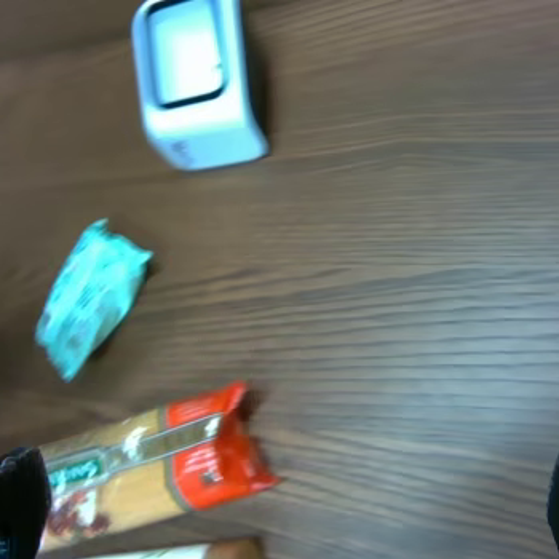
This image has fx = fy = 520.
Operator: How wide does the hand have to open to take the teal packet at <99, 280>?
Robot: 6.9 centimeters
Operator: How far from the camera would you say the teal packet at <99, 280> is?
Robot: 44.4 centimeters
